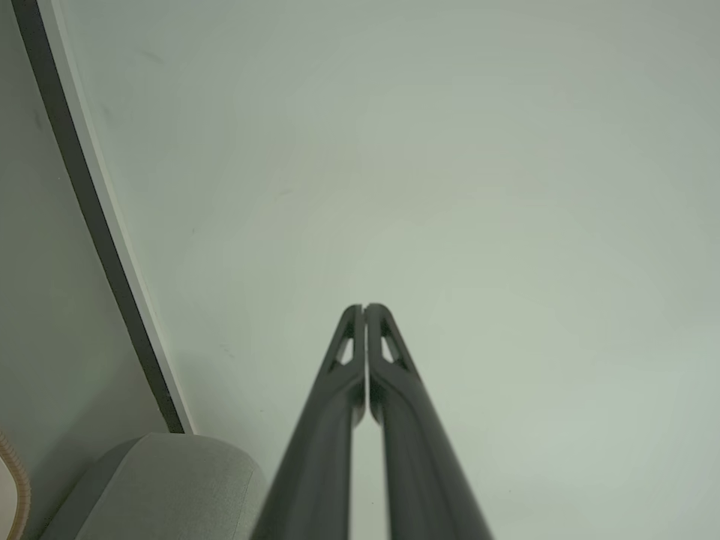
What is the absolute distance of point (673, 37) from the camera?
0.512 m

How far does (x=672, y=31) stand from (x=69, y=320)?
41.17 inches

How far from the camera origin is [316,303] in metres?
0.733

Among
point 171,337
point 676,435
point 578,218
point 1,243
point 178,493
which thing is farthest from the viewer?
point 676,435

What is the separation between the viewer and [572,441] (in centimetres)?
90.3

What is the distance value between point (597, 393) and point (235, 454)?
0.801 metres

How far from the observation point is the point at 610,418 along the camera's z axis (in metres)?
0.861

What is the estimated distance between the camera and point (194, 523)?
1.738 ft

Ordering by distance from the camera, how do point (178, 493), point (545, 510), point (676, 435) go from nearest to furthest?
point (178, 493) → point (676, 435) → point (545, 510)

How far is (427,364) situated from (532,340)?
0.734 feet

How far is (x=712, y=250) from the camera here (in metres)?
0.657

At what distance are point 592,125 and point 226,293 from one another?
2.305ft

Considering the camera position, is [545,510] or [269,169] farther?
[545,510]

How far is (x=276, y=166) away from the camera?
0.611 meters

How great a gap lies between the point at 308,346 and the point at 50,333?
45.3cm

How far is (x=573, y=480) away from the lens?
976 mm

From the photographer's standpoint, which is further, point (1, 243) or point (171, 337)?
point (171, 337)

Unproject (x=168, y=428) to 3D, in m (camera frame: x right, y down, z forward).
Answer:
(-0.490, 0.406, 0.907)

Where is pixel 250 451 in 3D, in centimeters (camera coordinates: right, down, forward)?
(-29.3, 48.5, 95.2)

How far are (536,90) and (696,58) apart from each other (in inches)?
9.22

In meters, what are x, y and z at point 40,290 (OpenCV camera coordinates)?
(-0.507, 0.032, 0.560)

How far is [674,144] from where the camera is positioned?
0.578 metres

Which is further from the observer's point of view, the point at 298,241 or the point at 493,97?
the point at 298,241
